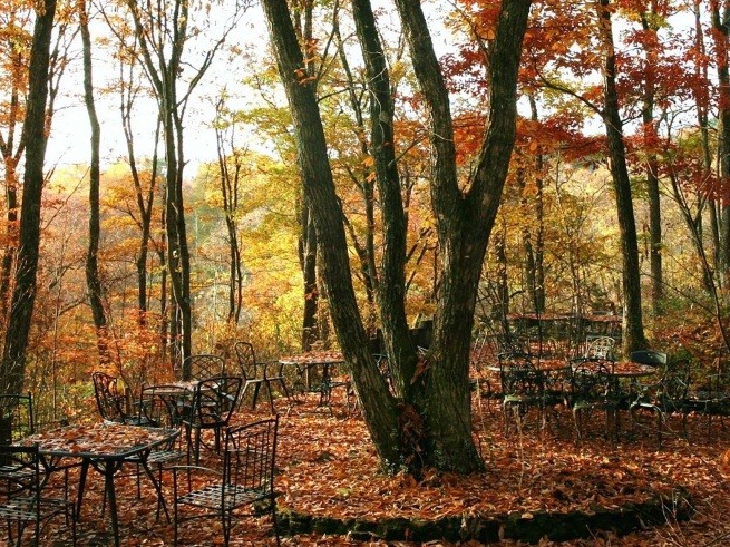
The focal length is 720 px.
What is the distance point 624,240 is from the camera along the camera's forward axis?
434 inches

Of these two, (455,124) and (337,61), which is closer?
(455,124)

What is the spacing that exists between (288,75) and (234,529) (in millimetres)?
3602

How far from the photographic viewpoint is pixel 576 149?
1178 cm

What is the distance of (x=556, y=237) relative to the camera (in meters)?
15.3

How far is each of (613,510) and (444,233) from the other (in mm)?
2435

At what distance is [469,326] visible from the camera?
5.87 m

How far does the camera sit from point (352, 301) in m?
5.86

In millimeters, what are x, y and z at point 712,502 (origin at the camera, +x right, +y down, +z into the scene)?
(2320, 1532, 4831)

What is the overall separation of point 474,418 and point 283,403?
3173 millimetres

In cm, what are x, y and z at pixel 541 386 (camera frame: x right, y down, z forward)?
(196, 126, 805)

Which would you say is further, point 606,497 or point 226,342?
point 226,342

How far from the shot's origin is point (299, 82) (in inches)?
230

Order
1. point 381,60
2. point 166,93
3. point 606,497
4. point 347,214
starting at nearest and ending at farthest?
1. point 606,497
2. point 381,60
3. point 166,93
4. point 347,214

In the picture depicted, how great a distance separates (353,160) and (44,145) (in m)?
5.72

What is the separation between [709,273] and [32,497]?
184 inches

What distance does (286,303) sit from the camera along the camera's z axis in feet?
58.2

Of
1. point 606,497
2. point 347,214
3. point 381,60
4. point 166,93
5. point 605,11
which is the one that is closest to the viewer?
point 606,497

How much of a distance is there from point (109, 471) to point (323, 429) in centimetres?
426

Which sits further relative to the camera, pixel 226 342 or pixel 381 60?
pixel 226 342

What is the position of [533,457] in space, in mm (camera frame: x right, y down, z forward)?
(1532, 1674, 6576)

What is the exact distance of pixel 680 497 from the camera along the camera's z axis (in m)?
5.43

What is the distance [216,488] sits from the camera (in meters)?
4.83
